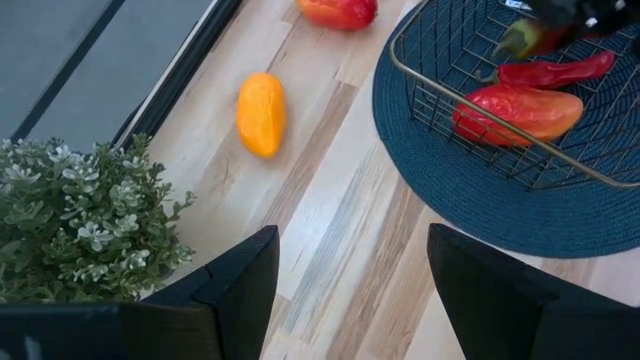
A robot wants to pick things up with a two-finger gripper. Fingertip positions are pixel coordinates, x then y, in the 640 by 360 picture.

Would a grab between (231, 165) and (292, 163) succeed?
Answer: No

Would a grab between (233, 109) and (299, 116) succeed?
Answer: Yes

